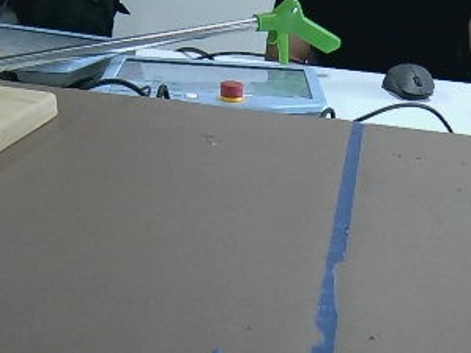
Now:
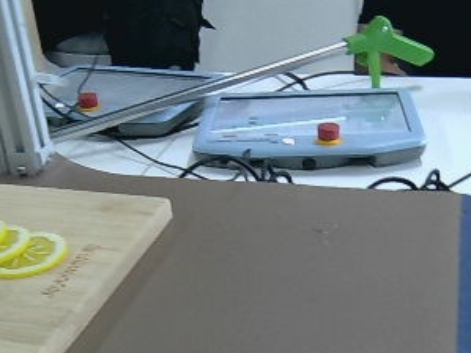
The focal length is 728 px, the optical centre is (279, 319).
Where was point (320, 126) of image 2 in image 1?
[223, 83]
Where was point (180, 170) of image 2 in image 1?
hidden
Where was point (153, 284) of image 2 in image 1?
[28, 159]
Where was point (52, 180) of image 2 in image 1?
out of view
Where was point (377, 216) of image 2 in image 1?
[267, 130]
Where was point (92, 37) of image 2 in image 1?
[2, 9]
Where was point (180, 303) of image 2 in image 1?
[54, 174]
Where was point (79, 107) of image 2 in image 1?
out of view
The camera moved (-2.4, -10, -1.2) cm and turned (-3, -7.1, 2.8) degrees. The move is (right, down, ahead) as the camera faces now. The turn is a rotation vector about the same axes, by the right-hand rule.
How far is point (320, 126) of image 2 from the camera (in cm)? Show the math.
Match in image 1: (223, 83)
Lens distortion: small
With the camera's turn undone = (223, 83) rotated by (3, 7.1, -2.8) degrees = (301, 42)
Parallax in y = 42 - 126 = -84 px
Pixels from centre = 42 - 319 = -277 px
Depth = (focal length * move down - pixels from centre * move ahead) / parallax = (728 * (-10) - (-277) * (-1.2)) / (-84) = (-7280 - 332.4) / (-84) = -7612.4 / (-84) = 90.6 cm
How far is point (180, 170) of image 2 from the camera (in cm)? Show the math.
Match in image 1: hidden, so can't triangulate
Depth ~ 92.9 cm
